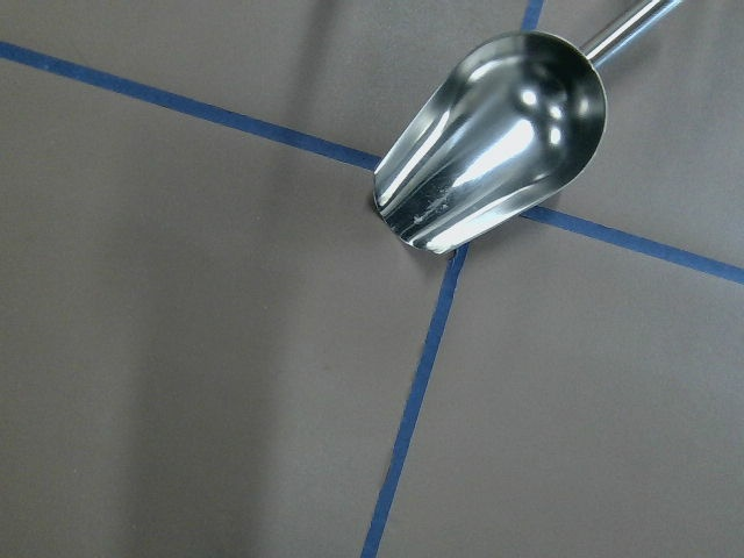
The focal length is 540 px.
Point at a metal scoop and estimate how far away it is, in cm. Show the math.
Pixel: (513, 124)
Opposite edges: (465, 57), (589, 158)
Apparent size = sqrt((589 - 465)^2 + (158 - 57)^2) = 160 px
Actual size ≈ 9.5 cm
Depth = focal length * actual size / apparent size = 540 * 9.5 / 160 = 32.1 cm
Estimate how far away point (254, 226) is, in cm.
34.9
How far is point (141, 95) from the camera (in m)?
0.342
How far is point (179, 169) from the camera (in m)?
0.345
